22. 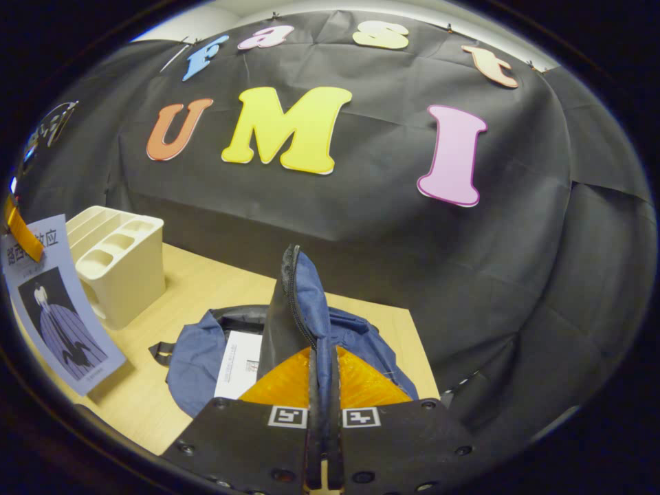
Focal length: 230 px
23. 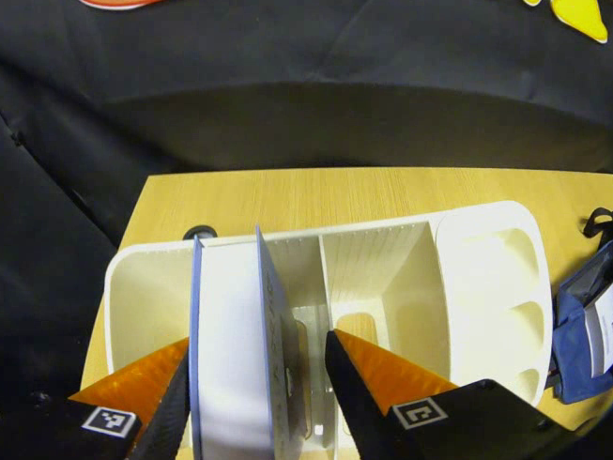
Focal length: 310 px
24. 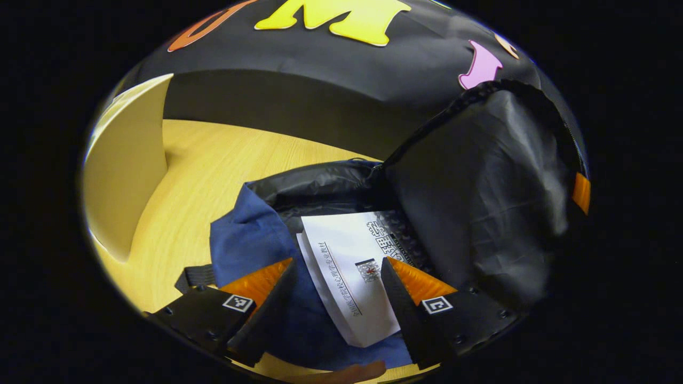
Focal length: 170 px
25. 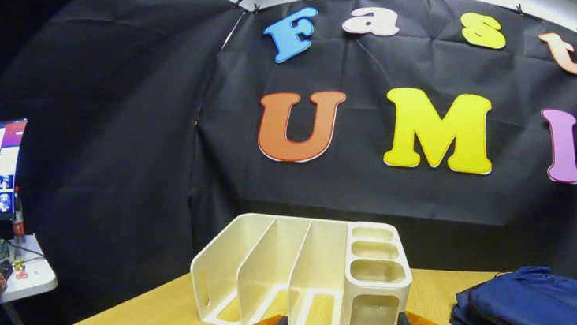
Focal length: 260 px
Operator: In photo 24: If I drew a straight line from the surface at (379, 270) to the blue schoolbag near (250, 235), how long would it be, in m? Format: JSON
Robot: {"answer_m": 0.127}
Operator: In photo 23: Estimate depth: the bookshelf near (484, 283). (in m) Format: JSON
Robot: {"answer_m": 0.199}
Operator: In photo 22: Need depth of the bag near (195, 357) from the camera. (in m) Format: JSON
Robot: {"answer_m": 0.273}
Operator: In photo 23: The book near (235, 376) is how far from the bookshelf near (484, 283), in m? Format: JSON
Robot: {"answer_m": 0.192}
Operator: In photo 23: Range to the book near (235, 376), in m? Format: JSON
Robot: {"answer_m": 0.106}
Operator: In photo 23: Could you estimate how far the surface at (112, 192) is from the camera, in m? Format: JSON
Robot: {"answer_m": 0.533}
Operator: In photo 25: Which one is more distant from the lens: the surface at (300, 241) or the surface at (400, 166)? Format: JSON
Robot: {"answer": "surface at (400, 166)"}
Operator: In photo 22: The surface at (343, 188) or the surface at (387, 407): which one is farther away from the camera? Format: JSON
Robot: {"answer": "surface at (343, 188)"}
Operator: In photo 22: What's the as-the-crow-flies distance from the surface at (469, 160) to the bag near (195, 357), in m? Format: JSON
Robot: {"answer_m": 0.763}
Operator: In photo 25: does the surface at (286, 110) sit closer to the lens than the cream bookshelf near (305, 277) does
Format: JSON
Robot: {"answer": false}
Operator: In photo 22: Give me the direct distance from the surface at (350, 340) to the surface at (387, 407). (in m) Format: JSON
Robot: {"answer_m": 0.333}
